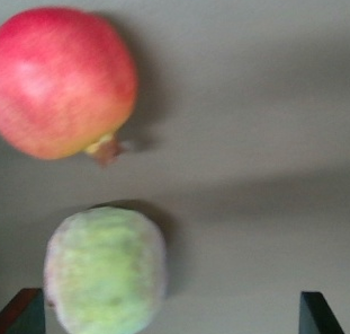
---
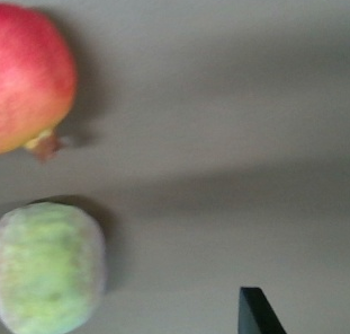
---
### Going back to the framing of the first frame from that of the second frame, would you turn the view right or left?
left

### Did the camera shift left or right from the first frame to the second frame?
right

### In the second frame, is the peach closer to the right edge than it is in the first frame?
no

